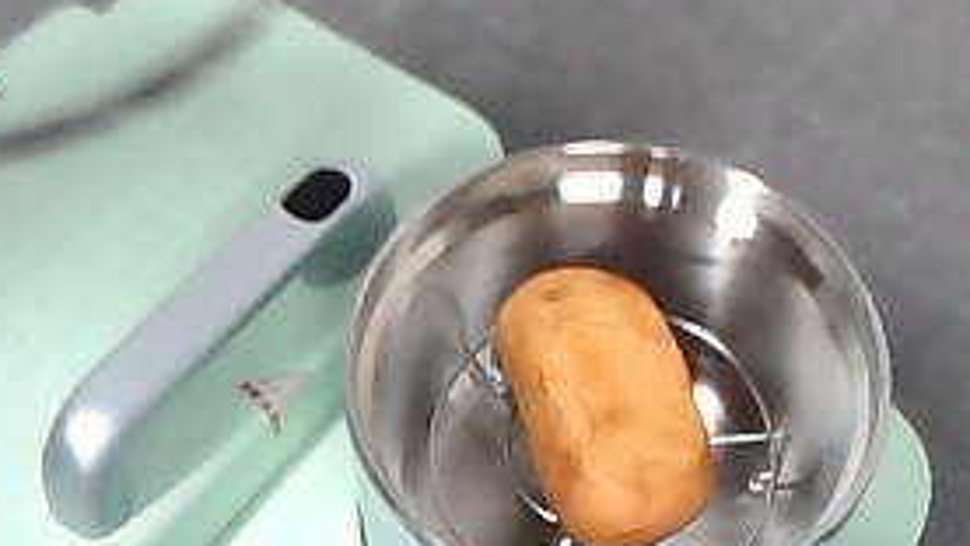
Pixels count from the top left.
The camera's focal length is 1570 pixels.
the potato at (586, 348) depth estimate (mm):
453
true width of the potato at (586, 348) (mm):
50
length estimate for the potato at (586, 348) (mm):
88
